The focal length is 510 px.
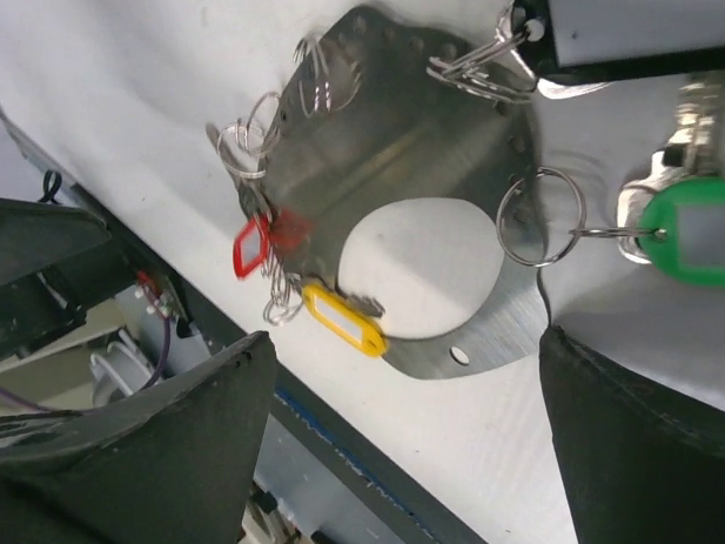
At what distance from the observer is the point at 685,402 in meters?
0.084

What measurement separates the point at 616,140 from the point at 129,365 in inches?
33.23

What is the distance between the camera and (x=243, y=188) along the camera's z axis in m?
0.246

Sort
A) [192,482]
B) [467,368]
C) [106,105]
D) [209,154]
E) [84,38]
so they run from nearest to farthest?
[192,482], [467,368], [209,154], [84,38], [106,105]

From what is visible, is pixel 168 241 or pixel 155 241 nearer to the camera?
pixel 168 241

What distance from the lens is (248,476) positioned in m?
0.126

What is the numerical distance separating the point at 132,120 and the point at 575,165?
0.281 metres

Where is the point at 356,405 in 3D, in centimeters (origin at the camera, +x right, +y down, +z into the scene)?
(-0.3, 7.8, 29.5)

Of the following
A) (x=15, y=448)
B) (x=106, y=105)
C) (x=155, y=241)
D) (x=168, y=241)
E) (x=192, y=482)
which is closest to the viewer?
(x=15, y=448)

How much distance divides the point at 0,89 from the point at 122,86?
37.1cm

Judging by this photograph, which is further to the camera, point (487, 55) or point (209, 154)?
point (209, 154)

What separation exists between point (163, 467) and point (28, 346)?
0.446 metres

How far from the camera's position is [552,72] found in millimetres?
102

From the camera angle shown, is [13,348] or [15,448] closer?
[15,448]

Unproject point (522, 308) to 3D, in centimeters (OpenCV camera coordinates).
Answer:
(4.8, 1.1, 14.7)

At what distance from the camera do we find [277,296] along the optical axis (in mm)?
291

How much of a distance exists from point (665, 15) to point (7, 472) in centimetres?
11.1

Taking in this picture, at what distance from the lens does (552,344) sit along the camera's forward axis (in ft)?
0.432

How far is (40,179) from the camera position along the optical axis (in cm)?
72.8

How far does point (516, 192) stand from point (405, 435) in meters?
0.177

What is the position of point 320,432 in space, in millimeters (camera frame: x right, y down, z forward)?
(-31, 122, 388)

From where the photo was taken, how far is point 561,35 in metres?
0.097

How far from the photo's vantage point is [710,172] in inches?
3.52
